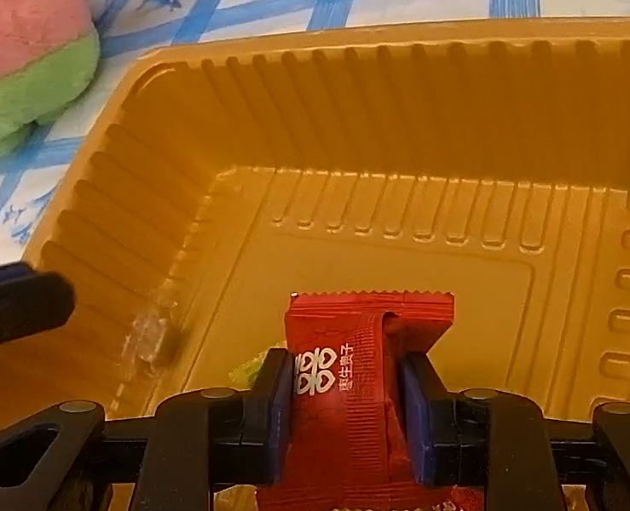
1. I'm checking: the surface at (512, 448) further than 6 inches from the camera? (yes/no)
no
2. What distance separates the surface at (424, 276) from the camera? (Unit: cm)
25.1 centimetres
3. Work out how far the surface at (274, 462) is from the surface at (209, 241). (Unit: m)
0.224 metres
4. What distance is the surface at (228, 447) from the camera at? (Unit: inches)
3.7 inches
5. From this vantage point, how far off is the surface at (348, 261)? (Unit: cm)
27.1 centimetres
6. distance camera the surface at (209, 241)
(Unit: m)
0.312 metres
